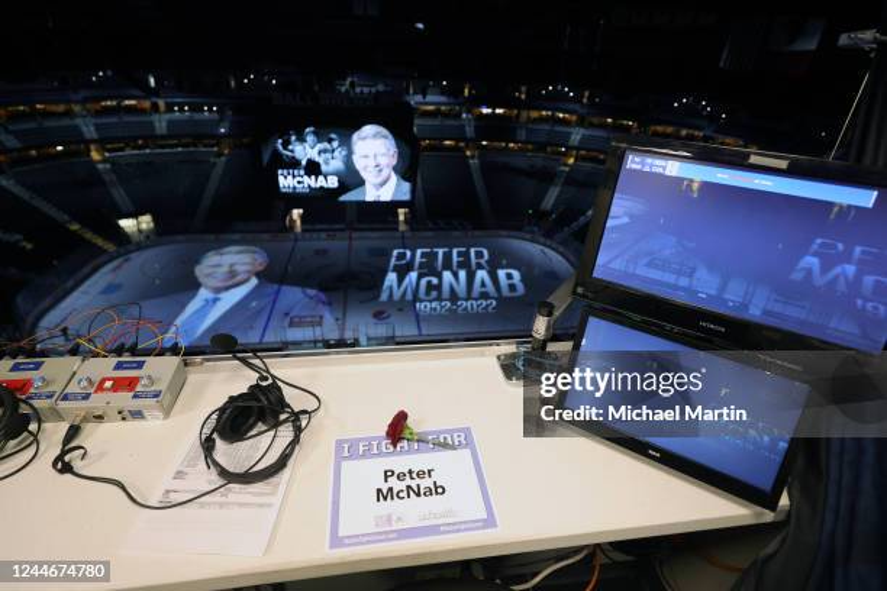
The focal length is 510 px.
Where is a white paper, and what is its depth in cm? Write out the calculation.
Pixel: (219, 509)
Endpoints: (128, 552), (296, 455)
Apparent size = √((296 − 128)² + (552 − 455)²) = 194 px
Physical size ≈ 30.8 cm
Depth = focal length × physical size / apparent size = 510 × 30.8 / 194 = 81.0 cm
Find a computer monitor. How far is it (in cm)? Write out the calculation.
Pixel: (721, 387)
Endpoints: (576, 346), (787, 457)
Apparent size = √((787 − 576)² + (457 − 346)²) = 238 px
Physical size ≈ 42.7 cm
Depth = focal length × physical size / apparent size = 510 × 42.7 / 238 = 91.5 cm
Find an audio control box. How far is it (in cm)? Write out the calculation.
Pixel: (122, 390)
Endpoints: (55, 401), (184, 378)
Apparent size = √((184 − 55)² + (401 − 378)²) = 131 px
Physical size ≈ 26.0 cm
Depth = focal length × physical size / apparent size = 510 × 26.0 / 131 = 101.2 cm
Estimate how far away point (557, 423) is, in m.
1.012
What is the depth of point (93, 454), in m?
0.919
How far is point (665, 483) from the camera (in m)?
0.906
